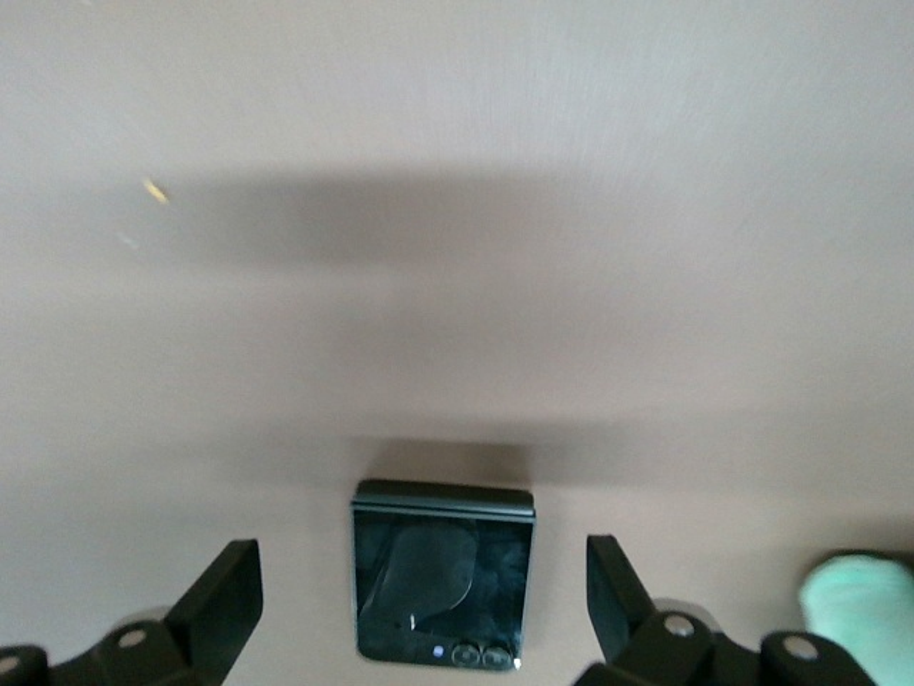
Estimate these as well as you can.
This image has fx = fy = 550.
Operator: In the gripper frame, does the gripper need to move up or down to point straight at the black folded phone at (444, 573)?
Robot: down
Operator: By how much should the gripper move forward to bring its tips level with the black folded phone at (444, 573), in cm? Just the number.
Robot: 5
